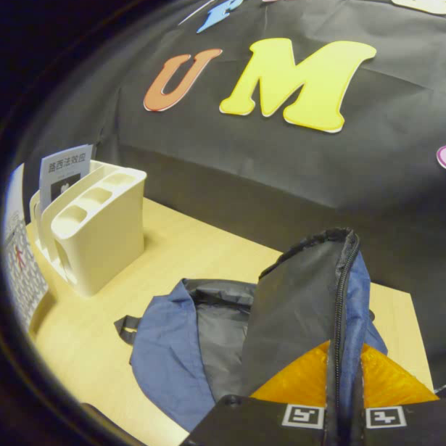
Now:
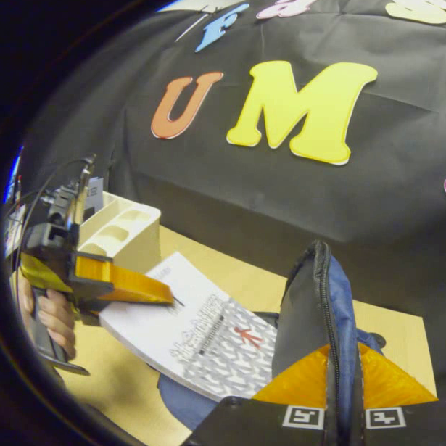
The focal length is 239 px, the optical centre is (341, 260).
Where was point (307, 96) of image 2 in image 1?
[304, 68]
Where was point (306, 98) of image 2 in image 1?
[303, 70]
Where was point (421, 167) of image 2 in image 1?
[414, 138]
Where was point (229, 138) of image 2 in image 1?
[222, 108]
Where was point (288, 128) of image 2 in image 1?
[283, 98]
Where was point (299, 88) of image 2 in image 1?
[297, 61]
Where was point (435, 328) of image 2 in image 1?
[423, 305]
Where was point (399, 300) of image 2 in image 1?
[386, 274]
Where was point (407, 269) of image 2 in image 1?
[396, 240]
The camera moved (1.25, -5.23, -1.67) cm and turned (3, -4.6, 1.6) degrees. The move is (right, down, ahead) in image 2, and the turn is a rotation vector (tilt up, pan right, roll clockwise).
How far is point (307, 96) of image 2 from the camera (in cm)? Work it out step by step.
In image 1: (304, 68)
Lens distortion: too large to triangulate
Depth by eye ~ 43.2 cm
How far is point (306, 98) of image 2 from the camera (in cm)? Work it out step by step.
In image 1: (303, 70)
Lens distortion: too large to triangulate
Depth by eye ~ 43.4 cm
